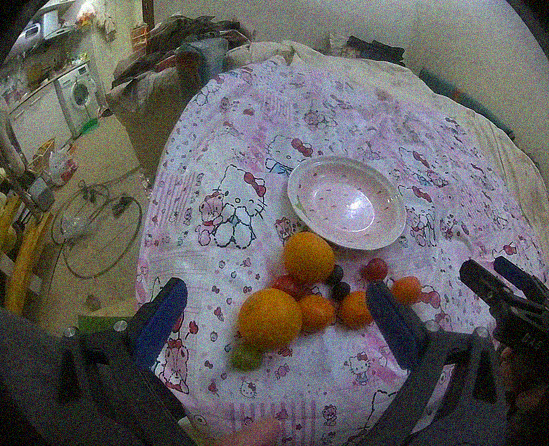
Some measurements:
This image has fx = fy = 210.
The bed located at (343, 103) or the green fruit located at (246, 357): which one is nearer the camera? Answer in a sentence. For the bed located at (343, 103) versus the green fruit located at (246, 357), closer to the camera is the green fruit.
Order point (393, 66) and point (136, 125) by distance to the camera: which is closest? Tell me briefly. Depth-wise, of point (393, 66) and point (136, 125), the nearer is point (136, 125).
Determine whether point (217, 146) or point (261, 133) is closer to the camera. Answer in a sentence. Of point (261, 133) and point (217, 146), the one nearer the lens is point (217, 146).
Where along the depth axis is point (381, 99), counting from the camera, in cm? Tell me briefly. Point (381, 99) appears at a camera distance of 66.1 centimetres.
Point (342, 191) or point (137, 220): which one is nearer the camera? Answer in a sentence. Between point (137, 220) and point (342, 191), the nearer to the camera turns out to be point (342, 191).
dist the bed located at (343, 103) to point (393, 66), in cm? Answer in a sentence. A string stretched from the bed located at (343, 103) to point (393, 66) would measure 92.8 centimetres.
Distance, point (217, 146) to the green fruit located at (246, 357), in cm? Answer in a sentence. The Euclidean distance from point (217, 146) to the green fruit located at (246, 357) measures 33.4 centimetres.
